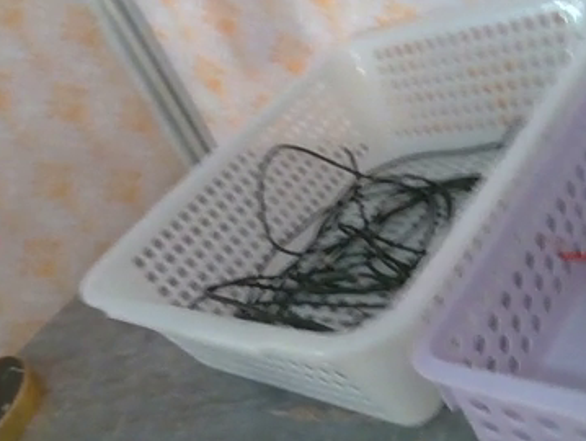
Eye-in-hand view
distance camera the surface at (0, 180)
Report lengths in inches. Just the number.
27.5
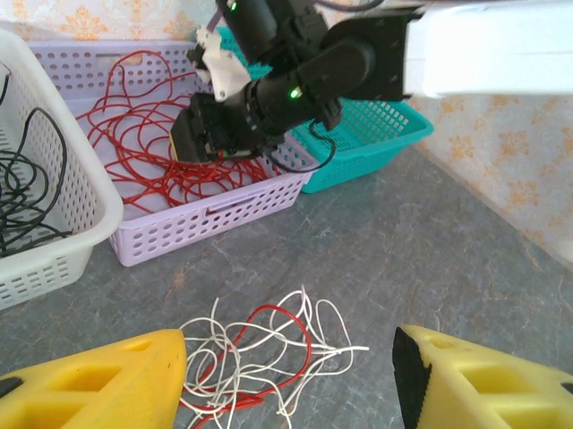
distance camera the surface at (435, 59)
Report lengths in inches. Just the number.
9.0
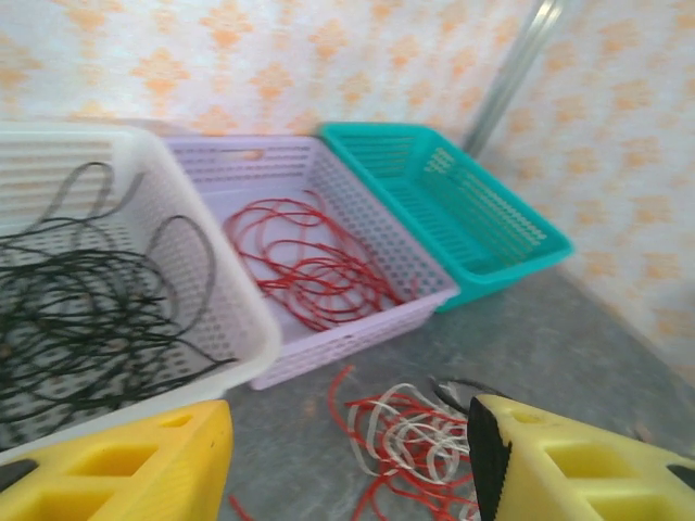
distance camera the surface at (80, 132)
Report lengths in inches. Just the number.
17.7
